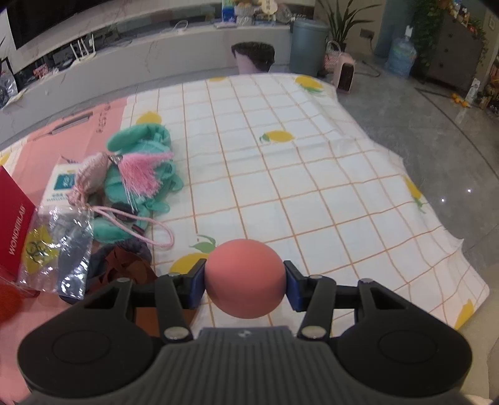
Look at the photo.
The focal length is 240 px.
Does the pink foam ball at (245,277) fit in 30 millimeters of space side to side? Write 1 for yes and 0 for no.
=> 0
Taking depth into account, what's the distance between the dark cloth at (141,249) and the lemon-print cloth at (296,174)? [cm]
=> 20.2 centimeters
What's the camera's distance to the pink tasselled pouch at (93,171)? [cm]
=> 21.9 centimeters
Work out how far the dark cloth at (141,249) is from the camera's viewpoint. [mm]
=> 209 millimeters
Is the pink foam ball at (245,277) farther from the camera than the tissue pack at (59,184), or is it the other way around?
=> the tissue pack
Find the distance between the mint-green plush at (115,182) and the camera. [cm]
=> 24.8 centimeters
